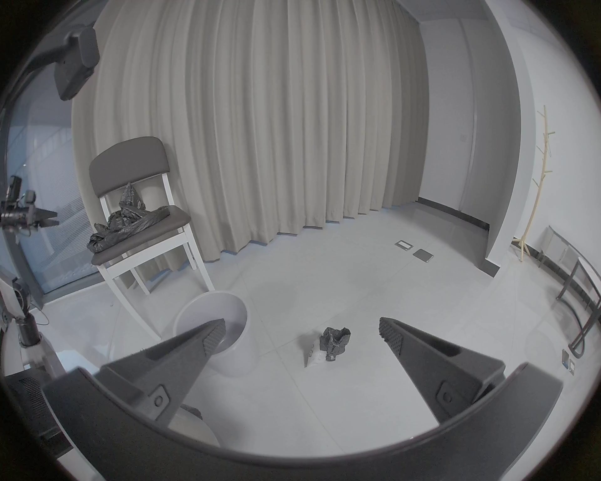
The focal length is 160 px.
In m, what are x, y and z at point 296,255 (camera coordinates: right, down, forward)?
(-0.020, 0.089, 1.051)

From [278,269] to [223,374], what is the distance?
23.94 inches

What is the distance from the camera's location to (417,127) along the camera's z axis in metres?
1.481

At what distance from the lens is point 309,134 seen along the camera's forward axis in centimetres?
96.3

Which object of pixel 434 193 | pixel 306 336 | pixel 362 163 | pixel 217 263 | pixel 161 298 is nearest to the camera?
pixel 306 336

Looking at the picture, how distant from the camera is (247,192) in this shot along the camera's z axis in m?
0.972

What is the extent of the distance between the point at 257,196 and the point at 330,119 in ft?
2.544

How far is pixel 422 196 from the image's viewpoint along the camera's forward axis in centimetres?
203.2

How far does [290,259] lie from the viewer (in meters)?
1.008

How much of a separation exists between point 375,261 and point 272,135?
3.301 feet

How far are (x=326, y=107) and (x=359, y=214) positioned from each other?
107.4cm

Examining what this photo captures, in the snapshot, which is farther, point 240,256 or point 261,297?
point 240,256

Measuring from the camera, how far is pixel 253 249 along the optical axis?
1123 mm

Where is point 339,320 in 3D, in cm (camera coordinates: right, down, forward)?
(16.6, 33.2, 63.0)

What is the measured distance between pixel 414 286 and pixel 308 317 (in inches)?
23.49

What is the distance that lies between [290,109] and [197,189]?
2.328ft

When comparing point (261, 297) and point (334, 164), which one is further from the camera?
point (334, 164)

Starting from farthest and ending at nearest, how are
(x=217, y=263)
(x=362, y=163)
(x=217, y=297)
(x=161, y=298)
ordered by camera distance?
(x=362, y=163) > (x=217, y=263) > (x=161, y=298) > (x=217, y=297)

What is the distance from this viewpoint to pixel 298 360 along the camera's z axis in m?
0.493

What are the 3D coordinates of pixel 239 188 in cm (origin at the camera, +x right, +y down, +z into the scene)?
(-36.7, -32.3, 91.4)

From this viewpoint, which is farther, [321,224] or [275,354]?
[321,224]

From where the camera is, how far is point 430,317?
0.574 meters

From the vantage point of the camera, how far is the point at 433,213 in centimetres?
171.2
